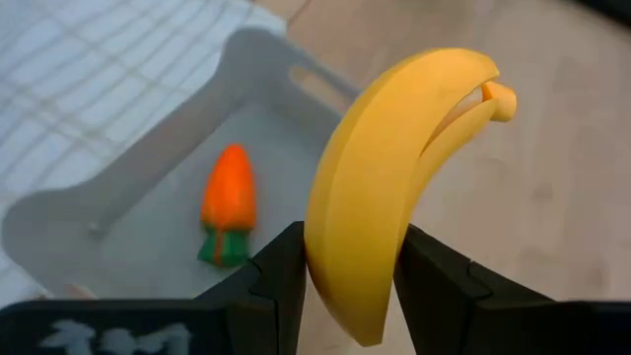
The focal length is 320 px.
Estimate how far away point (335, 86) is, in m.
0.219
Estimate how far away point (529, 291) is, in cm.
6.1
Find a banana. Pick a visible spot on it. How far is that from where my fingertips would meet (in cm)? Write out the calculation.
Where the fingertips would meet: at (347, 232), depth: about 10.9 cm
Banana: at (397, 136), depth: about 8.1 cm
Forward = object depth - fingertip depth = 8.1 - 10.9 = -2.8 cm
Right of the fingertips: about 1.0 cm
Down from the fingertips: about -2.9 cm
Straight-line distance = sqrt(forward^2 + right^2 + down^2) = sqrt((-2.8)^2 + 1.0^2 + (-2.9)^2) = 4.2 cm
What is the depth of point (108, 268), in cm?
21.2
